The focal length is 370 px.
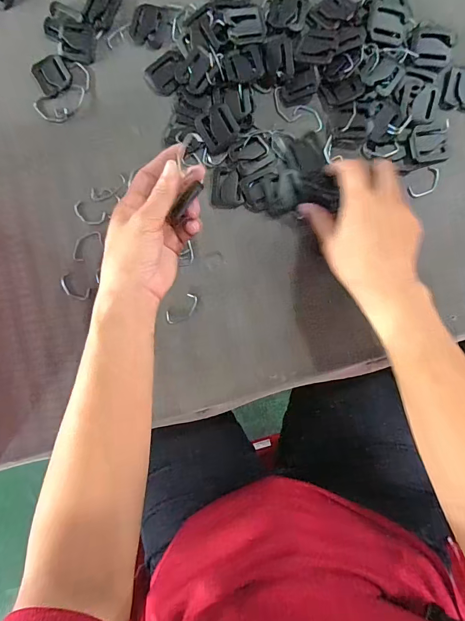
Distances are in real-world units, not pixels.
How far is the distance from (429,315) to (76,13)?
0.447 metres

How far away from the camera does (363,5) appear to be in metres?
0.350

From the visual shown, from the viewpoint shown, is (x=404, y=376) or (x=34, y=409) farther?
(x=34, y=409)

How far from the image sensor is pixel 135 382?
288mm

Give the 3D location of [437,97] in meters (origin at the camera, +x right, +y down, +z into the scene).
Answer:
(0.195, -0.202, 0.352)

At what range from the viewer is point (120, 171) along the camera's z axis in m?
0.376

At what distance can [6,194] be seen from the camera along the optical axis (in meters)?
0.377

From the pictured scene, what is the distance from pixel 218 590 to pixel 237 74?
0.462 metres

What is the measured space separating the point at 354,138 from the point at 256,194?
10.6 centimetres

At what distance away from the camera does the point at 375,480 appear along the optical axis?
49.4 cm

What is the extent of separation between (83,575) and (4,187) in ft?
1.158

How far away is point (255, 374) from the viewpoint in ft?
1.181

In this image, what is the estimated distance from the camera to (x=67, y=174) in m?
0.377

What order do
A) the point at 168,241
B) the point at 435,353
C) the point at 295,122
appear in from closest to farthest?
the point at 435,353, the point at 168,241, the point at 295,122

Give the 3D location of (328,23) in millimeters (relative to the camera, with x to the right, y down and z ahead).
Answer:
(92, -274, 355)

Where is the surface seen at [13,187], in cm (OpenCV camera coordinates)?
(-22.3, -12.5, 37.8)

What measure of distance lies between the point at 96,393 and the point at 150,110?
283 mm

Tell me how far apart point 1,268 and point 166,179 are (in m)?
0.209

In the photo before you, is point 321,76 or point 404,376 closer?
point 404,376

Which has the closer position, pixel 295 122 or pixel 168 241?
pixel 168 241

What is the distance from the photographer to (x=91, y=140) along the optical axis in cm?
37.9

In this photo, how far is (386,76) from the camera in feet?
1.148

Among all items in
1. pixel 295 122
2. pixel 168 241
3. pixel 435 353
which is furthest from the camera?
pixel 295 122
